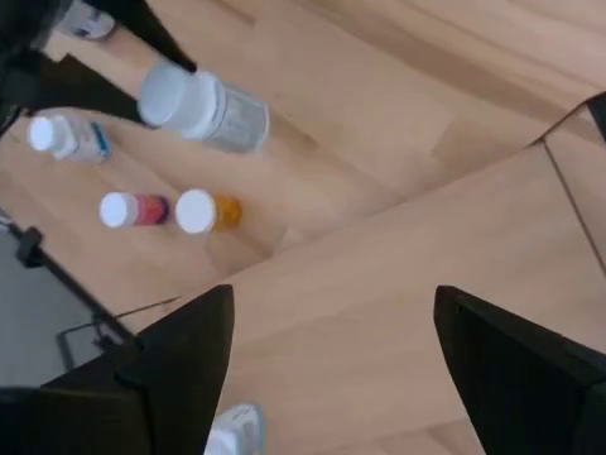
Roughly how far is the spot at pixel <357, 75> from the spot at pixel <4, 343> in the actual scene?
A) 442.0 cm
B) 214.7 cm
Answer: B
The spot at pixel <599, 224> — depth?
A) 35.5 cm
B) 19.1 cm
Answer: A
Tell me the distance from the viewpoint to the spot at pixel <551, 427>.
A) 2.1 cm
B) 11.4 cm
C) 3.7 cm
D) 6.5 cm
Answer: D
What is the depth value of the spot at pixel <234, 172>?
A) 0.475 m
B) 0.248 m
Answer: A
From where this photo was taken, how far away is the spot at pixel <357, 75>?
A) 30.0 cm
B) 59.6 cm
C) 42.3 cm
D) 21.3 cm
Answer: C
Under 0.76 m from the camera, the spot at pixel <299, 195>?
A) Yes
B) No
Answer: A
